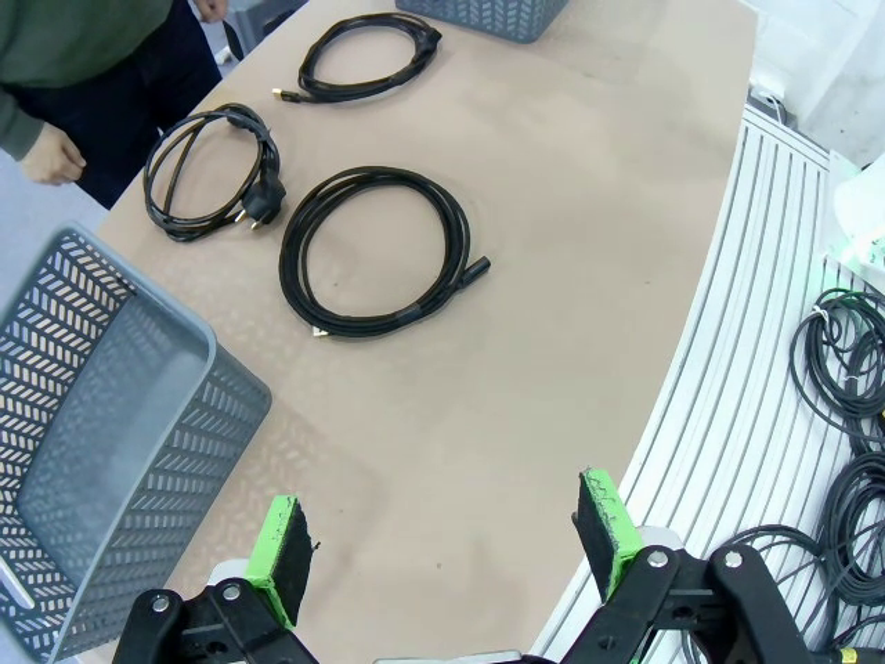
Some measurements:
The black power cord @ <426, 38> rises 0.019 m from the table.
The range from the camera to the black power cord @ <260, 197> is 0.419 m.
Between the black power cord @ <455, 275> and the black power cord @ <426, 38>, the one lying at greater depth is the black power cord @ <426, 38>.
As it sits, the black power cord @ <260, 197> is 0.036 m tall.
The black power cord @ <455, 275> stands 0.018 m high.
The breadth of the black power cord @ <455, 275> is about 0.173 m.
